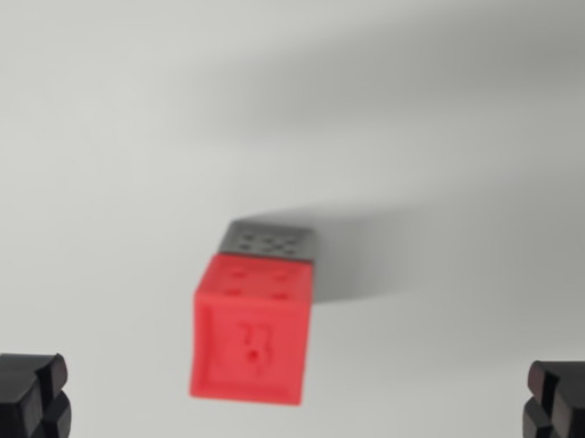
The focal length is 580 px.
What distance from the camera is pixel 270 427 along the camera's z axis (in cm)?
40.9

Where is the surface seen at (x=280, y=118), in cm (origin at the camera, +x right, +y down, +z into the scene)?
(-0.7, -6.1, 34.7)

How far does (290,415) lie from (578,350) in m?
0.200

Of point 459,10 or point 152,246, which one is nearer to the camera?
point 459,10

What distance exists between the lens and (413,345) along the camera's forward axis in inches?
15.22

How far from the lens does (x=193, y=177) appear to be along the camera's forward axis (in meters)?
0.360

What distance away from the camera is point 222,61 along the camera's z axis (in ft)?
1.113

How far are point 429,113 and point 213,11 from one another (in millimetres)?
138

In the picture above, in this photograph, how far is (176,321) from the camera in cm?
38.8

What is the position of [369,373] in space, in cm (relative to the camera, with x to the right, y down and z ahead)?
(5.3, 10.6, 39.4)

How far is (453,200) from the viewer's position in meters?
0.357

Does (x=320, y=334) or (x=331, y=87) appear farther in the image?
(x=320, y=334)

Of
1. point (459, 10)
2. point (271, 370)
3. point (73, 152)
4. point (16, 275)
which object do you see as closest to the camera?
point (271, 370)

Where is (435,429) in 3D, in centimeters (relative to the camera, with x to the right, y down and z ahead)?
(10.1, 14.8, 40.5)

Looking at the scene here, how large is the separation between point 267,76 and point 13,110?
0.153m

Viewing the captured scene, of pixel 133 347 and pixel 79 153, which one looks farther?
pixel 133 347

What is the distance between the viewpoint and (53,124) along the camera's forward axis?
354 millimetres

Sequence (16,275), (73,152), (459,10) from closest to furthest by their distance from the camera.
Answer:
(459,10) → (73,152) → (16,275)

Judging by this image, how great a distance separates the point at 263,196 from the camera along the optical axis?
0.361 m

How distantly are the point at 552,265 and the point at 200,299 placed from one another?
23.2 cm

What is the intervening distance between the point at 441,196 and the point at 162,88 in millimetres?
181

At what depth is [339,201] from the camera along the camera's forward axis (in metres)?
0.360

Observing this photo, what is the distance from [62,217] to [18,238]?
3.3 centimetres
